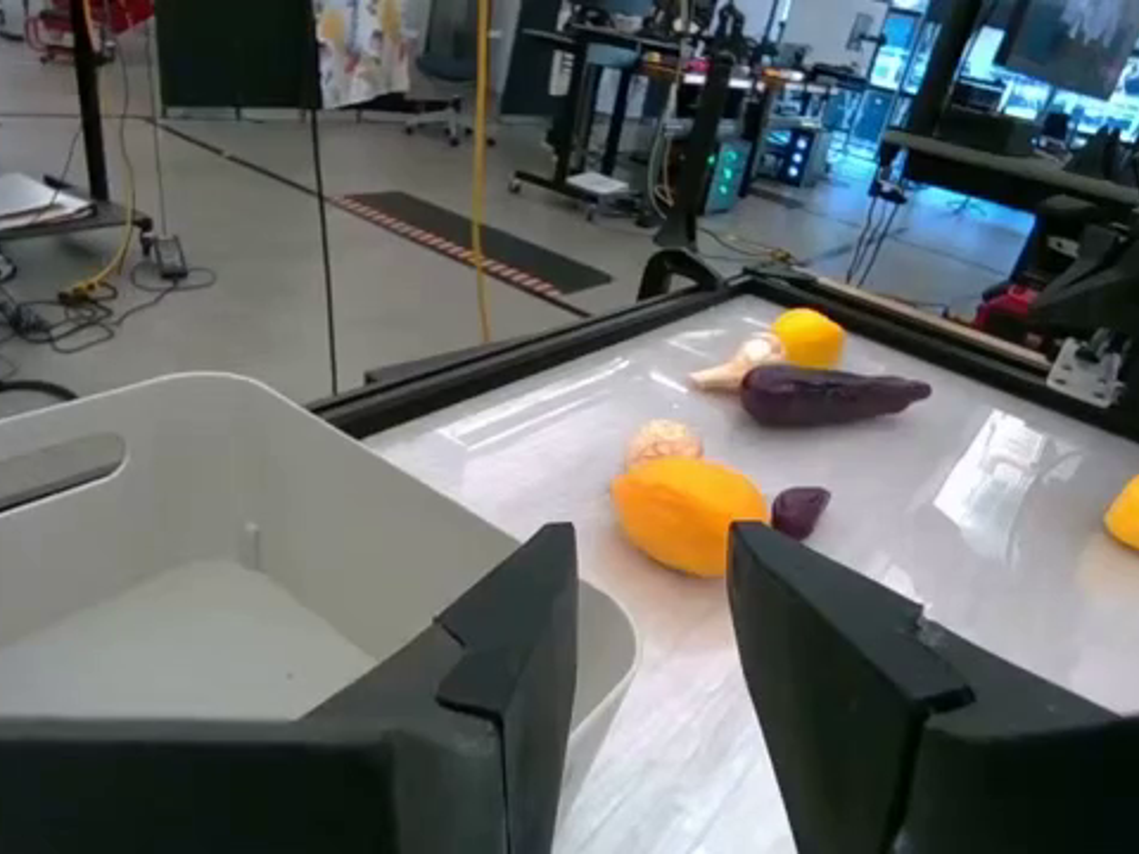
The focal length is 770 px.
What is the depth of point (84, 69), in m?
2.599
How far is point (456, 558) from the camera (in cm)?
24.3
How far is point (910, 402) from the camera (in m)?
0.567
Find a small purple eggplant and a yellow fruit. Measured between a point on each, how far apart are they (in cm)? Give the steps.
Small purple eggplant: pixel (791, 394), depth ≈ 50.2 cm
Yellow fruit: pixel (679, 496), depth ≈ 34.8 cm
Gap in the image plane ≈ 10.8 cm
Depth gap = 50.2 - 34.8 = 15.4 cm
Straight-line distance = sqrt(gap in the image plane^2 + depth gap^2) = sqrt(10.8^2 + 15.4^2) = 18.8 cm
